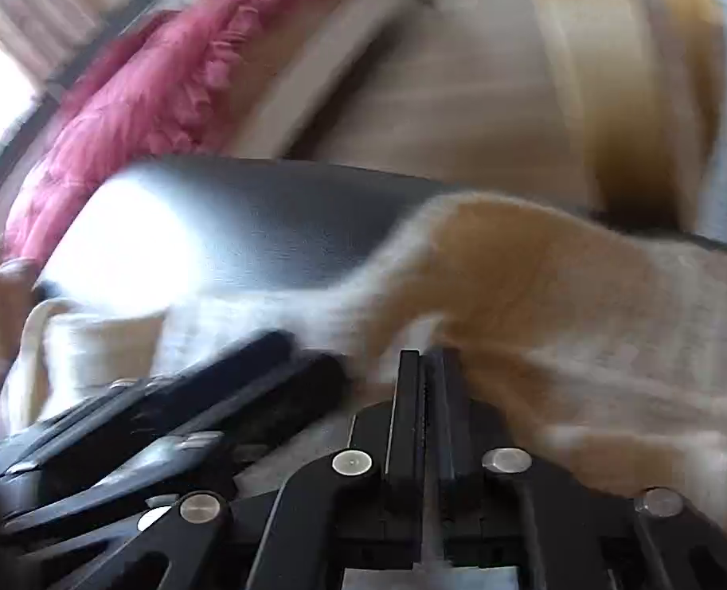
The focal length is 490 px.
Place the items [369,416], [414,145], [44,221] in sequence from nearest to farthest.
1. [369,416]
2. [44,221]
3. [414,145]

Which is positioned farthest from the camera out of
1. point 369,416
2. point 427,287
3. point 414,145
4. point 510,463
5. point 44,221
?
point 414,145

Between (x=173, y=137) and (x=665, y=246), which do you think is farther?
(x=173, y=137)

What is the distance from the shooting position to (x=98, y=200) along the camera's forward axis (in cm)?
60.4

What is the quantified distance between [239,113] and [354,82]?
23.81 inches

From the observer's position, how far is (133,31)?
7.602 ft

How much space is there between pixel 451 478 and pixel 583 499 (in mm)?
22

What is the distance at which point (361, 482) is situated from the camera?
77mm

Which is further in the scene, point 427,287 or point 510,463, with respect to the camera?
point 427,287

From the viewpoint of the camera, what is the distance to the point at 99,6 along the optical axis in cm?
247.4

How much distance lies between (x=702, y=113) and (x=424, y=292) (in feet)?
1.828

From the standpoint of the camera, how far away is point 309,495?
0.239ft

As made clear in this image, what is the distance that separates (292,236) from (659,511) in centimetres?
19.6

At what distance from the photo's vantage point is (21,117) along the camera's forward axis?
228.3cm

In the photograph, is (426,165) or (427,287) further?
(426,165)

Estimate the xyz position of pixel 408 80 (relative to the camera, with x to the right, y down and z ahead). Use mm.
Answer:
(132, -659, 1406)

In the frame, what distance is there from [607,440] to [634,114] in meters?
0.096

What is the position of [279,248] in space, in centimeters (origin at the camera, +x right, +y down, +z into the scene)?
(-4.0, -2.1, 23.1)

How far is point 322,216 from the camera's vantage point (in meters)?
0.223

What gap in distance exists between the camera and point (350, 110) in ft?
4.955

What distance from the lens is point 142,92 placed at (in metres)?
1.027

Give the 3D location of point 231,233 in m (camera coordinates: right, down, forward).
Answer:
(-0.076, -0.034, 0.272)

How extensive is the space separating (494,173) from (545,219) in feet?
3.092
